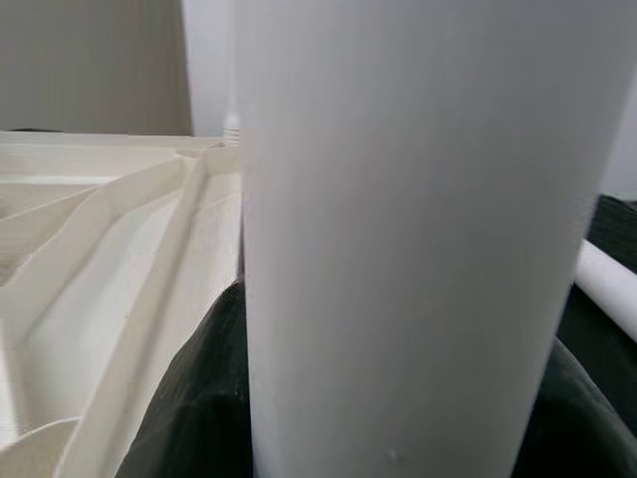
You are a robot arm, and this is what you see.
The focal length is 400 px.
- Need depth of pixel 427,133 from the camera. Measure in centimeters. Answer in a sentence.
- The depth is 4.4 cm.
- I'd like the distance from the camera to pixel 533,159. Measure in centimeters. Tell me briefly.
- Somewhere near 4.7 cm.
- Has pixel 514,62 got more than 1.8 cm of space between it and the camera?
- yep
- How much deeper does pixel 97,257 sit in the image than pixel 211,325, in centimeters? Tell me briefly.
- by 24.8 cm
